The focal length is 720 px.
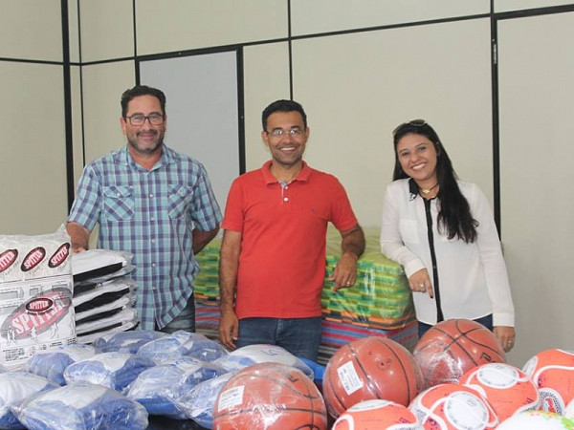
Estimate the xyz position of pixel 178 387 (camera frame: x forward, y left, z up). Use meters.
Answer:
(2.11, 0.32, -0.51)

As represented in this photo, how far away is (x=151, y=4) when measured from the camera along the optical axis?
572 cm

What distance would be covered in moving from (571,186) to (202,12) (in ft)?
9.81

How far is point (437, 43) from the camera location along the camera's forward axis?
439 cm

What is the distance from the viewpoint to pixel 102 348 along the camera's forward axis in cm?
261

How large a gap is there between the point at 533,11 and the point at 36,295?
310cm

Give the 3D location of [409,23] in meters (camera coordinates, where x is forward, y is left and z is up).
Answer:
(4.49, -0.77, 1.19)

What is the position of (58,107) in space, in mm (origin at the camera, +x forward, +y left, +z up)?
(6133, 1940, 915)

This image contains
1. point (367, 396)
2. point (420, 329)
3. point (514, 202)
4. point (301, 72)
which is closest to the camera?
point (367, 396)

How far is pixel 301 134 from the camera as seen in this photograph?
11.1 feet

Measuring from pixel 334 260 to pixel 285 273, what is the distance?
0.35 meters

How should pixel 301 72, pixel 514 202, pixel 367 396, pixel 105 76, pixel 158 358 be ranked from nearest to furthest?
1. pixel 367 396
2. pixel 158 358
3. pixel 514 202
4. pixel 301 72
5. pixel 105 76

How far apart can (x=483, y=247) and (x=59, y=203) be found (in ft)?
13.4

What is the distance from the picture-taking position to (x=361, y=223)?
4801mm

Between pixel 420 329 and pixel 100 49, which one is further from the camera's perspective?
pixel 100 49

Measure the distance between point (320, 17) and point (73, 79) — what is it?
8.06 ft

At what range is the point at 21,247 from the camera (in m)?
2.44

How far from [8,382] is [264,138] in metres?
1.73

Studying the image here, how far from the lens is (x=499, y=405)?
175cm

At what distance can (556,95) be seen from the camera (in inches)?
159

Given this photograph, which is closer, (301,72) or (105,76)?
(301,72)

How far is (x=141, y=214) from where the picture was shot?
3.41m

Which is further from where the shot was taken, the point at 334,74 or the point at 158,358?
the point at 334,74
